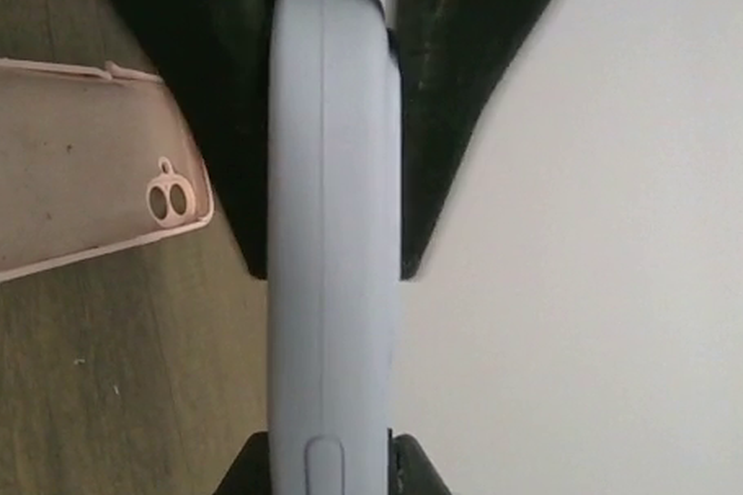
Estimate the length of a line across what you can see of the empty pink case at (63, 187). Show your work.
Real size ≈ 7.6 cm
Endpoints: (30, 62), (83, 258)
Size in pixels = √((83 - 30)² + (258 - 62)²) = 203 px
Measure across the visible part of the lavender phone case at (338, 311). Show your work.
Real size ≈ 1.2 cm
Endpoints: (268, 311), (395, 311)
Size in pixels = 395 - 268 = 127 px
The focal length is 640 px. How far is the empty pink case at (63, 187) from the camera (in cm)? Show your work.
Distance from the camera = focal length · real size / size in pixels = 640 · 7.6 / 203 = 24.0 cm
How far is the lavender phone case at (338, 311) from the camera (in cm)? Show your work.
Distance from the camera = focal length · real size / size in pixels = 640 · 1.2 / 127 = 6.0 cm
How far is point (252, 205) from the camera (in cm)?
7.9
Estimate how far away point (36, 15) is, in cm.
25.3
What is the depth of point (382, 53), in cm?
6.4
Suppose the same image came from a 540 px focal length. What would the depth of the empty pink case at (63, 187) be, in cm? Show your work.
Distance from the camera = focal length · real size / size in pixels = 540 · 7.6 / 203 = 20.2 cm
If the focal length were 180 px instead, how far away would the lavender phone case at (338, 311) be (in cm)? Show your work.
Distance from the camera = focal length · real size / size in pixels = 180 · 1.2 / 127 = 1.7 cm
